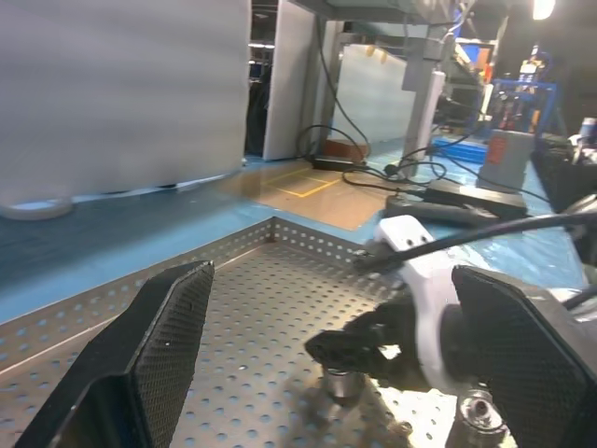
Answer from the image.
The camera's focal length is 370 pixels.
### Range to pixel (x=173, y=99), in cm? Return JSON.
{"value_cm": 66}

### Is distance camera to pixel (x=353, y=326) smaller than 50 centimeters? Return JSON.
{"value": true}

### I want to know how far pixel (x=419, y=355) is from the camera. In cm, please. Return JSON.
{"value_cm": 23}

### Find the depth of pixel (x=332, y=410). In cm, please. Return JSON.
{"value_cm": 27}

